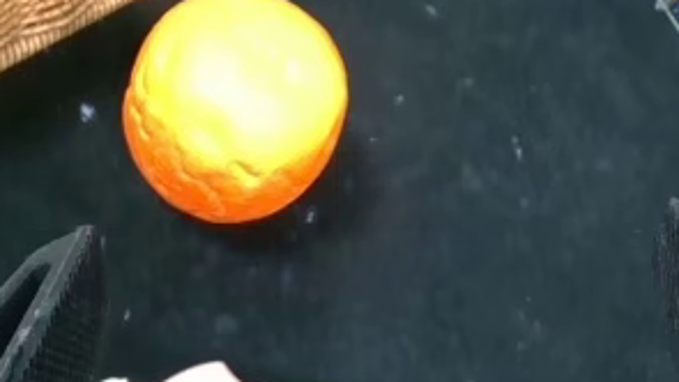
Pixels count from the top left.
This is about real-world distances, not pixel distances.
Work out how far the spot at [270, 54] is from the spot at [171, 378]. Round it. 10cm.
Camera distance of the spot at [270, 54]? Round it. 23cm.
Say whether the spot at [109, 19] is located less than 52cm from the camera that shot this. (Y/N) Y.
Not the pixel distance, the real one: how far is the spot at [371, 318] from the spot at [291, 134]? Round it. 9cm.
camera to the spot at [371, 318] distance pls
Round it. 28cm.
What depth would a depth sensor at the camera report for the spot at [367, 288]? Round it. 28cm.
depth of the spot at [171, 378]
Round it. 23cm.
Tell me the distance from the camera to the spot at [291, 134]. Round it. 23cm.
